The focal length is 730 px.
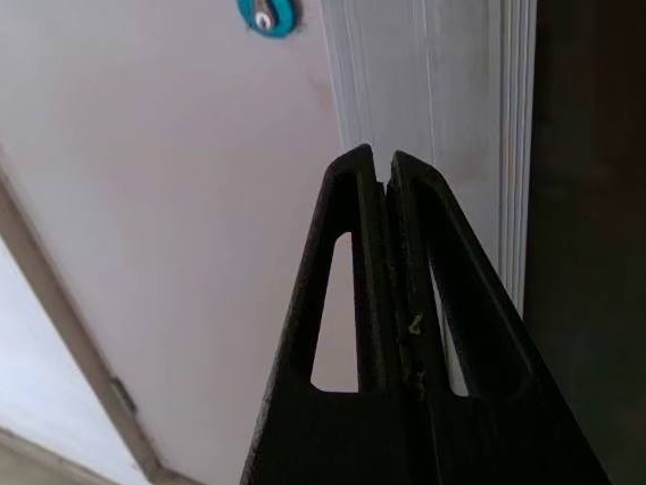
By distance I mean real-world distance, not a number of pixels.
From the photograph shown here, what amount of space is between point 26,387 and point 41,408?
0.236 feet

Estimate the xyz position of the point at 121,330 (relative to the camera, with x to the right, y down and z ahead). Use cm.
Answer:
(-28.4, 12.2, 104.3)

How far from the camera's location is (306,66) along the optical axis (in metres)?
0.533

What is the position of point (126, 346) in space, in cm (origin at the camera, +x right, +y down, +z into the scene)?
(-28.4, 14.8, 107.3)

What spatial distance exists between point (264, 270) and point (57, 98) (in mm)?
268

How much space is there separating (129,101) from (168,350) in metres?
0.438

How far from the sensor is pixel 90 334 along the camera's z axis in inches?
43.62

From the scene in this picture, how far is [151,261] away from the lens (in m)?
0.861

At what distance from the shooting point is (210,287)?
0.836 m

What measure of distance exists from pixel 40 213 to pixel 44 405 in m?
0.585

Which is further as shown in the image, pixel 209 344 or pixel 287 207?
pixel 209 344

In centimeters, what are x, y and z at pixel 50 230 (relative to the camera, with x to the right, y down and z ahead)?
(-34.5, -1.7, 93.0)

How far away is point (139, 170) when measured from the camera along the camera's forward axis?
29.09 inches

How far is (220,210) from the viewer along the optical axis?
722mm

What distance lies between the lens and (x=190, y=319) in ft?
3.009

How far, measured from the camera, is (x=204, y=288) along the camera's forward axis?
0.845m

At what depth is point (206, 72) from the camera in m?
0.591

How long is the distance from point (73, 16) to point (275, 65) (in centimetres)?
20.3

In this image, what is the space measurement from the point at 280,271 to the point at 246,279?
62 millimetres
